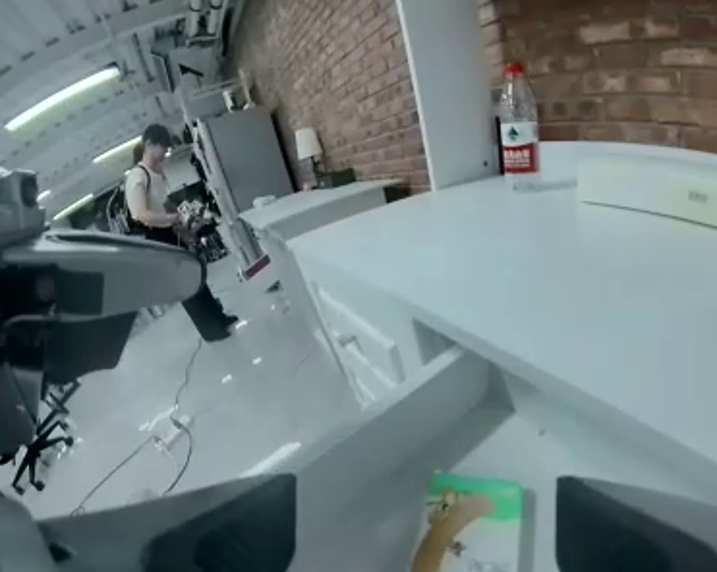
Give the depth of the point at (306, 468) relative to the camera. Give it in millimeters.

Approximately 174 millimeters.

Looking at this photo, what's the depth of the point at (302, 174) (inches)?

Approximately 93.1 inches.

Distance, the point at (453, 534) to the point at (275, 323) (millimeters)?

Approximately 2023 millimeters.

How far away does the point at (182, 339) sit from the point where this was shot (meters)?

Approximately 2.351 meters.

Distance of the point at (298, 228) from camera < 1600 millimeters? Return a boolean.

True

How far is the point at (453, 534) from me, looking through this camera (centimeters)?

Approximately 14.5 centimeters.

